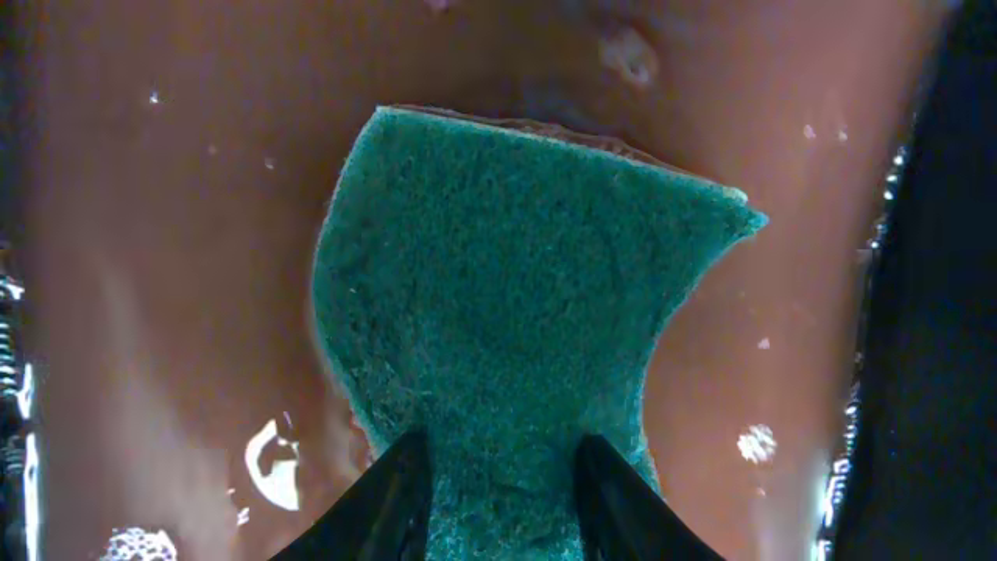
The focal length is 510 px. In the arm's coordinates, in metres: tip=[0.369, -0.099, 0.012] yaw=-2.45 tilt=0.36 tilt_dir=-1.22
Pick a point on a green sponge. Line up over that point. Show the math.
Green sponge: at (521, 248)
Spot straight below the gripper: (497, 459)
Gap right in the picture ~ 0.002 m
Gap up in the picture ~ 0.040 m
Picture right, in the arm's axes = (cos(yaw), sin(yaw)) = (cos(-2.45), sin(-2.45)) = (-0.770, -0.638)
Picture up, in the arm's axes = (-sin(yaw), cos(yaw)) = (0.638, -0.770)
Move = gap right * picture right + gap up * picture up = 0.002 * (-0.770, -0.638) + 0.040 * (0.638, -0.770) = (0.024, -0.032) m
Target = tip + move = (0.369, -0.099) + (0.024, -0.032) = (0.393, -0.131) m
Distance to move = sqrt(0.024**2 + (-0.032)**2) = 0.040 m
Lined up already (within 0.02 m)? 0.040 >= 0.02, so no
